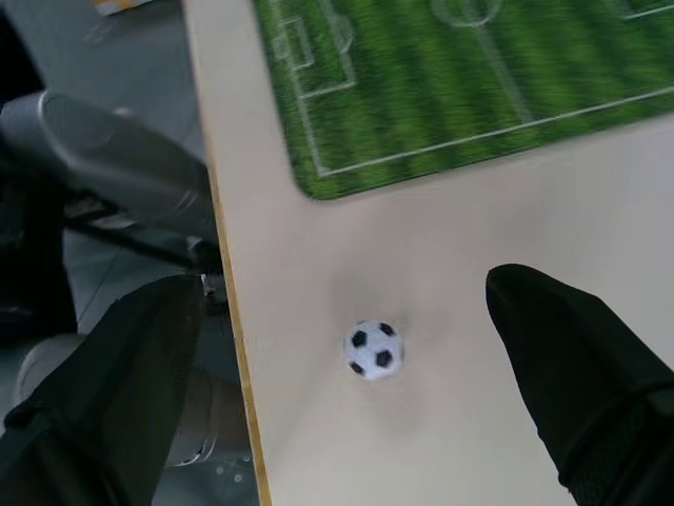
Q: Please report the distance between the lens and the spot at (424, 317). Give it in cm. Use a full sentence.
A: From where the picture was taken, the spot at (424, 317) is about 16.6 centimeters away.
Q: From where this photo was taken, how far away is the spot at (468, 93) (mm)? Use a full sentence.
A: The range from the camera to the spot at (468, 93) is 208 millimeters.
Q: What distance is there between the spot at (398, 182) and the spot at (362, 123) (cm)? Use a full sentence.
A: The segment joining the spot at (398, 182) and the spot at (362, 123) has a length of 3.8 centimeters.
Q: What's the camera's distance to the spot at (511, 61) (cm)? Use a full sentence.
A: In this image, the depth of the spot at (511, 61) is roughly 21.4 centimeters.
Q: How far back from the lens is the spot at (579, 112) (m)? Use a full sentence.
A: The depth of the spot at (579, 112) is 0.198 meters.
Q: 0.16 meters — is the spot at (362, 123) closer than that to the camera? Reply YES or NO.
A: NO
